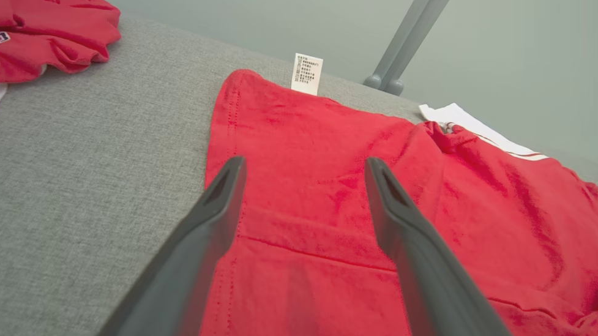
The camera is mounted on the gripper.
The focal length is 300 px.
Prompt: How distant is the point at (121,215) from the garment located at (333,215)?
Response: approx. 11.2 centimetres

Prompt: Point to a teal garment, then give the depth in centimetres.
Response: teal garment not found

